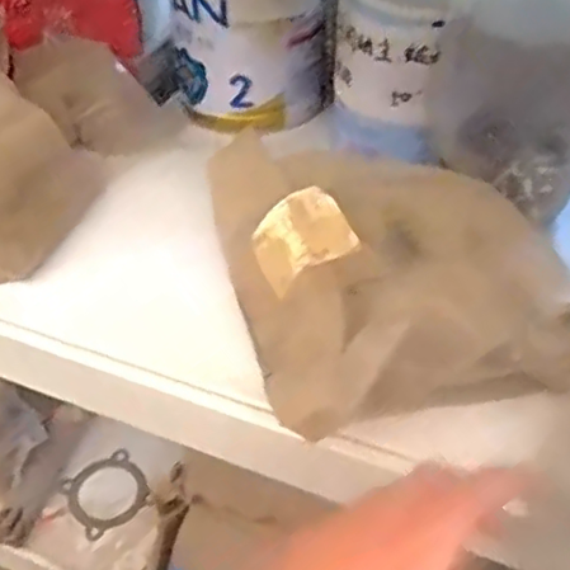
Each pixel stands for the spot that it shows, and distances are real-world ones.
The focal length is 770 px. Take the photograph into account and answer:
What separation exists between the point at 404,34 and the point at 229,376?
244mm

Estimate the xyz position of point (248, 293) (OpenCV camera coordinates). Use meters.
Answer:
(-0.021, 0.005, 0.444)

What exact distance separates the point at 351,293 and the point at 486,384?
0.276ft

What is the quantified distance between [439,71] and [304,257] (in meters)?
0.173

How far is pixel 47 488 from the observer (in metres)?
0.782

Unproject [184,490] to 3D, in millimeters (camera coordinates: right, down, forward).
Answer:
(-77, 157, 592)

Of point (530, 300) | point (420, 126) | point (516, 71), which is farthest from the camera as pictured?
point (420, 126)

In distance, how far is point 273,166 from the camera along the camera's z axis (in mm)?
468

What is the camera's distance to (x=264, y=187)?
0.466 m

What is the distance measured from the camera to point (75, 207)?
1.795ft

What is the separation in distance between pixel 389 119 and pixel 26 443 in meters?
0.488

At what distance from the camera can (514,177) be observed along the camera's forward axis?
1.602 feet

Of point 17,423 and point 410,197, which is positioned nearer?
point 410,197

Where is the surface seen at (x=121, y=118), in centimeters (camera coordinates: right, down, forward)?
(-13.0, -13.2, 60.8)

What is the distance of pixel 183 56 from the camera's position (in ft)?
2.000

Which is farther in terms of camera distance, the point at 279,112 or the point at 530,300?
the point at 279,112

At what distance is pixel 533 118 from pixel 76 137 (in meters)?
0.339

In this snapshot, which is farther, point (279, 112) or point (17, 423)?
point (17, 423)

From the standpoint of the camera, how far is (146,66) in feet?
2.084

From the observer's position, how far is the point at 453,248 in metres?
0.416

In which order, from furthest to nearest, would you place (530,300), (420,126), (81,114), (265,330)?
(81,114) → (420,126) → (265,330) → (530,300)

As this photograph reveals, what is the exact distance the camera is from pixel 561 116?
1.520 ft

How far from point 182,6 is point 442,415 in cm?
36.0
